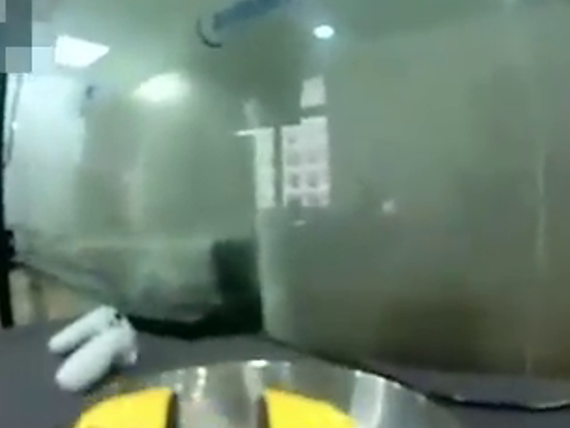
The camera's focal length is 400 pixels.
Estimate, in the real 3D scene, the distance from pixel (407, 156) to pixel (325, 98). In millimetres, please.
Roughly 143 mm
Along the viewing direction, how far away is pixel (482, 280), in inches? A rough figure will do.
Roughly 16 in
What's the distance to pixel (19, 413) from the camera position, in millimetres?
Roughly 286 mm
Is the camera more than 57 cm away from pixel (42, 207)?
Yes
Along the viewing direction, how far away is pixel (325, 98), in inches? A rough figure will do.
Roughly 21 in
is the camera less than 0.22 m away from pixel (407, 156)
No
